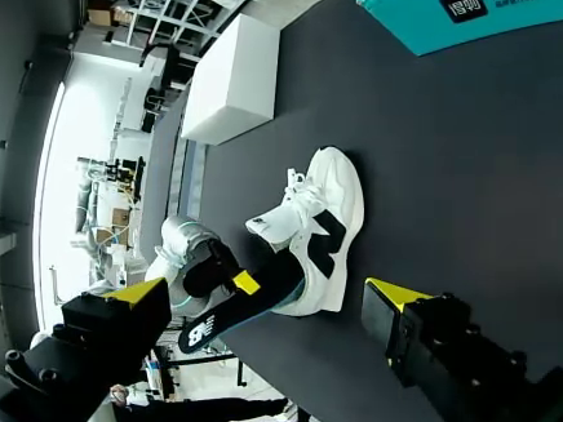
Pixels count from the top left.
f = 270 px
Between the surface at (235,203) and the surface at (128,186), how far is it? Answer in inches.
About 141.8 inches apart.
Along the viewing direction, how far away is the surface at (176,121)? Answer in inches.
Roughly 65.4 inches from the viewpoint.
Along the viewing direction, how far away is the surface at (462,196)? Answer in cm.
30.0 centimetres, roughly.
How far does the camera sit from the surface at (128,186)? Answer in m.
3.650 metres, roughly.
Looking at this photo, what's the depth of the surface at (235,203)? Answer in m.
0.806 metres.
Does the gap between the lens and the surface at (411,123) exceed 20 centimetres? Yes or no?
Yes
